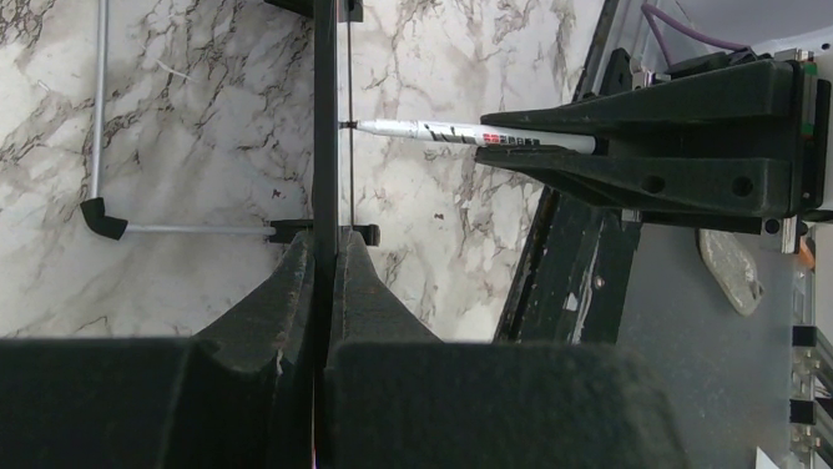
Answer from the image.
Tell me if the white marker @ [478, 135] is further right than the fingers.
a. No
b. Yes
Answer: b.
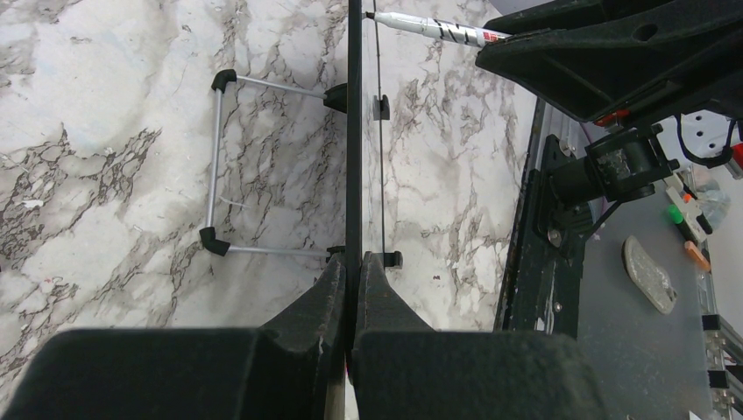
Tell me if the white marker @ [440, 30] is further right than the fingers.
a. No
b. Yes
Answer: b.
